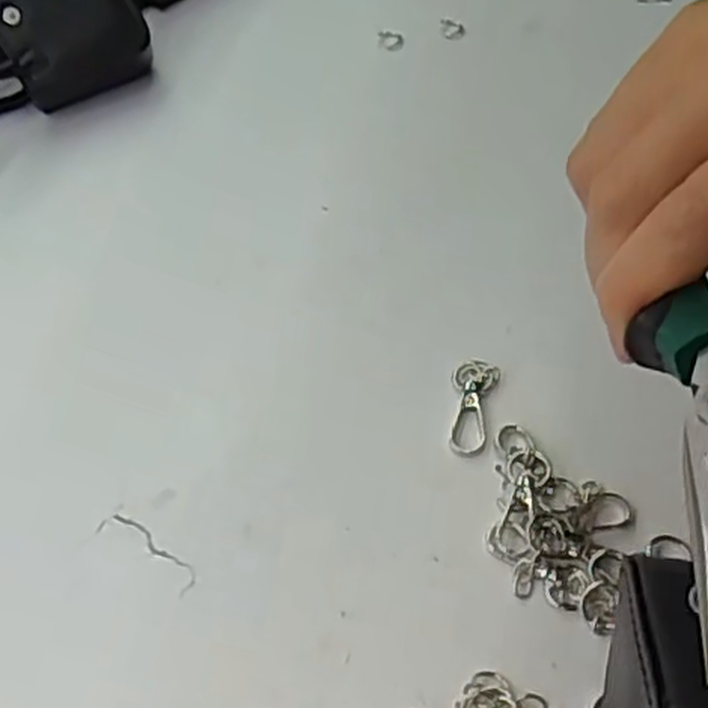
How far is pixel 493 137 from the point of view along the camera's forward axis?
43.4 cm

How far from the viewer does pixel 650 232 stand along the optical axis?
0.626 feet

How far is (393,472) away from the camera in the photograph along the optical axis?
1.047 ft

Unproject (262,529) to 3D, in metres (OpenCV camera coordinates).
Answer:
(-0.031, 0.062, 0.310)

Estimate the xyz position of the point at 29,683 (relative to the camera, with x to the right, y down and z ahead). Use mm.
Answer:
(-101, 104, 283)

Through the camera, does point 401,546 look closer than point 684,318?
No

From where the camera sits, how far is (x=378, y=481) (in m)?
0.317

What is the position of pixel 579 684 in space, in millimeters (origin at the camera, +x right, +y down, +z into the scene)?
(70, 103, 265)

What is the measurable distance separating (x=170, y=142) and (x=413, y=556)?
241 mm

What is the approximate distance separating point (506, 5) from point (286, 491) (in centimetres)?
30.3

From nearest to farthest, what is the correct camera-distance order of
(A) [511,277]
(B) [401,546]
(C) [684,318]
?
1. (C) [684,318]
2. (B) [401,546]
3. (A) [511,277]

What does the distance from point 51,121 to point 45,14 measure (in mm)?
49

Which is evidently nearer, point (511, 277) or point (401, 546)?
point (401, 546)

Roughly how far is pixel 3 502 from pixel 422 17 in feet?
1.014

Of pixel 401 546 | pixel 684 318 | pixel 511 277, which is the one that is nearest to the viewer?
pixel 684 318

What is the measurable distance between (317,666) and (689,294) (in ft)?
0.548

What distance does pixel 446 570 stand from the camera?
294 mm

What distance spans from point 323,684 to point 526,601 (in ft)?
0.231

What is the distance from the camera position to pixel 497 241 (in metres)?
0.377

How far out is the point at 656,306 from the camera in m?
0.194

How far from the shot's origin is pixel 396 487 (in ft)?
1.032

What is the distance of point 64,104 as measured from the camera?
0.445 meters
